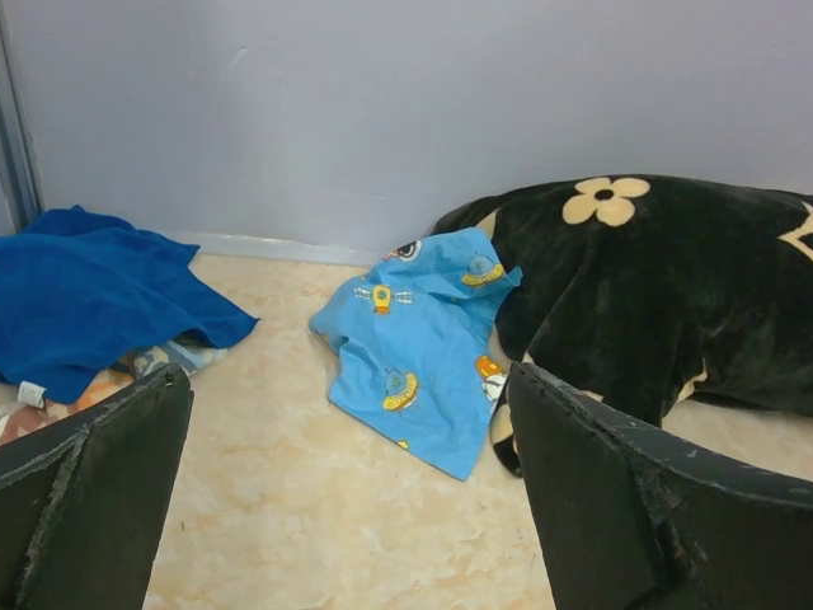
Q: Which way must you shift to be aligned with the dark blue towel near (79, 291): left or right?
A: left
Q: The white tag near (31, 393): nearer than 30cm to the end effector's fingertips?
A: No.
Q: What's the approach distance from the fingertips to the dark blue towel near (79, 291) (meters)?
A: 0.256
